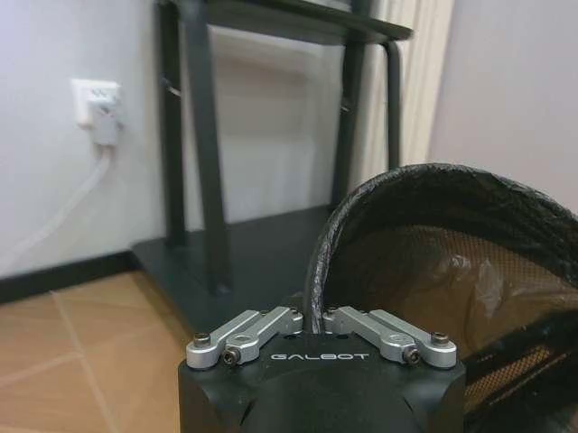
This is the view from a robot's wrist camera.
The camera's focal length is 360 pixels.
[request] Depth estimate for the surface at 38,161, please.
[reply] around 676 mm
[request] Need to know the nearer one: the surface at 207,290 or the surface at 349,126.
[reply] the surface at 207,290
[request] What's the spatial distance between the surface at 349,126 and the surface at 51,265?
[reply] around 812 mm
[request] What distance separates the surface at 53,402 from the camera?
[reply] around 514 mm
[request] What depth would a depth sensor at the camera report for the surface at 51,265?
[reply] around 748 mm
[request] From this vantage point, how far off is the surface at 510,144?
[reply] around 1140 mm
[request] At what distance from the camera does the surface at 363,345 appear?
[reply] around 152 mm
[request] The surface at 510,144 from the surface at 363,345, distance?
[reply] around 1235 mm
